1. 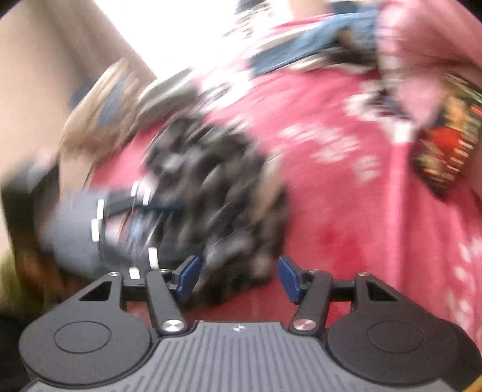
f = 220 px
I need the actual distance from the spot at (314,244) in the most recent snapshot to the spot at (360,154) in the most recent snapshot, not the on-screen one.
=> About 151 mm.
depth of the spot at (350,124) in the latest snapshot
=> It's 316 mm away.
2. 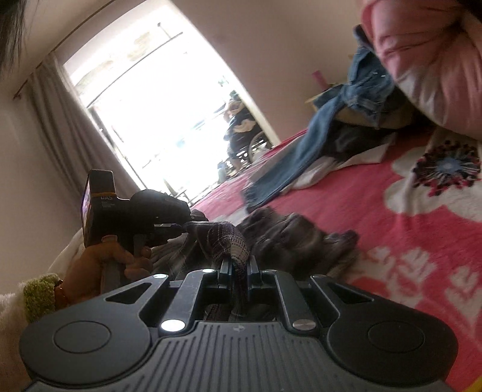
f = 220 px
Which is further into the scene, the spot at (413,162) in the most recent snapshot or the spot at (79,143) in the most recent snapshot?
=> It's the spot at (79,143) in the most recent snapshot.
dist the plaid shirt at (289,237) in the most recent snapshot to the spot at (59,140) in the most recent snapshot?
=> They're about 1992 mm apart.
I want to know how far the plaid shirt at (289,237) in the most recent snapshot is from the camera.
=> Roughly 224 mm.
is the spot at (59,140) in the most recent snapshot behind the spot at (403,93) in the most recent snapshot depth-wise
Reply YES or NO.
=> YES.
